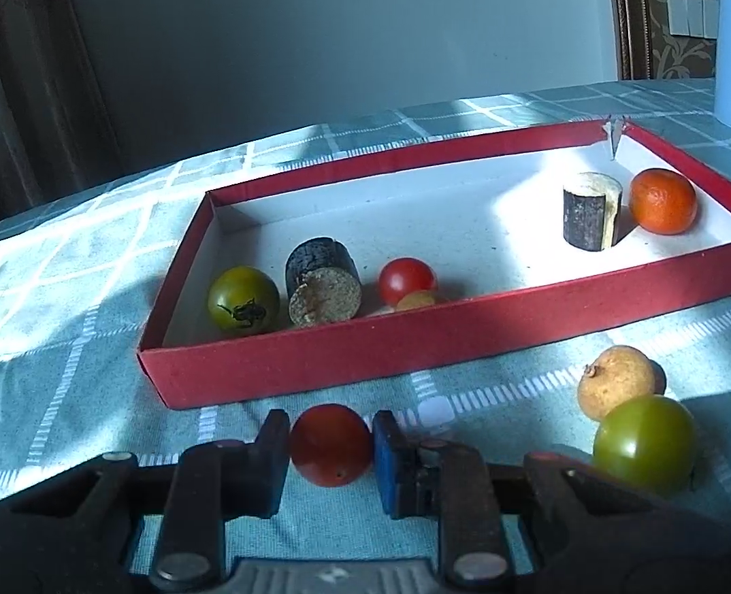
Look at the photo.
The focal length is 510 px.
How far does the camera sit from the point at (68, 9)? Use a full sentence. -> The point at (68, 9) appears at a camera distance of 0.951 m.
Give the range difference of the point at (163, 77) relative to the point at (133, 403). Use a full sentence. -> Depth-wise, the point at (163, 77) exceeds the point at (133, 403) by 0.859 m.
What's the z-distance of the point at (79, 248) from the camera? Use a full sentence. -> The distance between the lens and the point at (79, 248) is 0.392 m.
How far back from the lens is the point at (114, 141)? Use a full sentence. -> In this image, the depth of the point at (114, 141) is roughly 1.149 m.
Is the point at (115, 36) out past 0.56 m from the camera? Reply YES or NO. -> YES
